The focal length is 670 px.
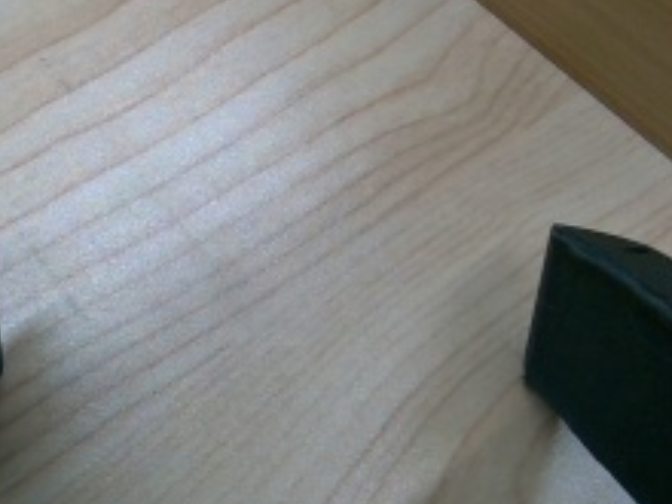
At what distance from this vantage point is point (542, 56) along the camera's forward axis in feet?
0.446

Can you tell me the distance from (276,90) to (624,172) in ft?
0.206

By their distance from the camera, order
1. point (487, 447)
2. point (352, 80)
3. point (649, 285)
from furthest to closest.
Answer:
1. point (352, 80)
2. point (487, 447)
3. point (649, 285)

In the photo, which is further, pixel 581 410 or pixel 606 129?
pixel 606 129

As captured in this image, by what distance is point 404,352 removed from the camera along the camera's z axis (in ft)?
0.340

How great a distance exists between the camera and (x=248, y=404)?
0.096 metres

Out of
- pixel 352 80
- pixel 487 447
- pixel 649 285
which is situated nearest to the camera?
pixel 649 285

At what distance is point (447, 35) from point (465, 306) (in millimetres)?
57

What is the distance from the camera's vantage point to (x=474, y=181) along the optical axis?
12.0cm

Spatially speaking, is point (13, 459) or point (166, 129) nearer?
point (13, 459)

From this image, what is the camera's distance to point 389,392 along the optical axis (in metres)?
0.100

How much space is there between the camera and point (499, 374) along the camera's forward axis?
0.344ft

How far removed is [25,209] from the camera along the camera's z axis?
103 millimetres

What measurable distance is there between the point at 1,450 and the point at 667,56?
120 millimetres

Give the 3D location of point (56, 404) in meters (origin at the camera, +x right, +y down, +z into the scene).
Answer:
(-0.040, 0.022, 0.090)

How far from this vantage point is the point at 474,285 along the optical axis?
0.364 feet

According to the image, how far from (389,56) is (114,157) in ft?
0.182

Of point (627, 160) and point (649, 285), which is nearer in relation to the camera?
point (649, 285)

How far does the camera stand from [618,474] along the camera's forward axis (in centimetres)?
8.2

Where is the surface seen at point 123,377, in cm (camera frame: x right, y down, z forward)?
(-3.1, 1.9, 9.4)

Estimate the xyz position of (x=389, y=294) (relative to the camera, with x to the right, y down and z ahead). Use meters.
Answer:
(0.008, 0.007, 0.108)

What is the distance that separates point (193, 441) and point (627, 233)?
8.0 centimetres

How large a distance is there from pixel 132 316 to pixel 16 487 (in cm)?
3.0
